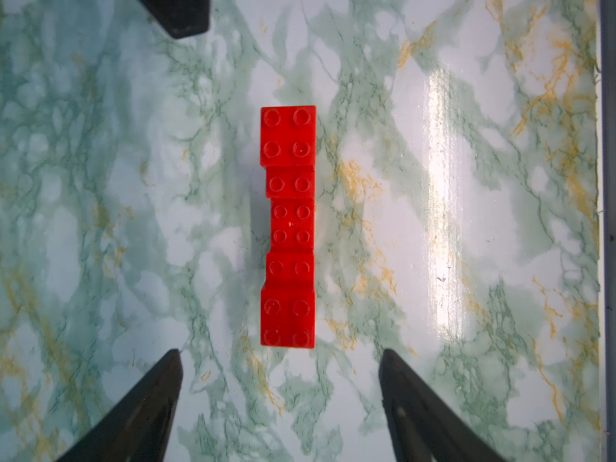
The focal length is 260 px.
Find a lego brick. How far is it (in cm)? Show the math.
Location: (287, 124)
Endpoints: (260, 136), (315, 136)
Span in the image = 315 - 260 = 55 px
True span: about 3.0 cm
Distance = focal length * true span / span in the image = 260 * 3.0 / 55 = 14.2 cm
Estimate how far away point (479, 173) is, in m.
0.202
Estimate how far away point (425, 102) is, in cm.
20.5
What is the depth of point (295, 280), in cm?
15.9
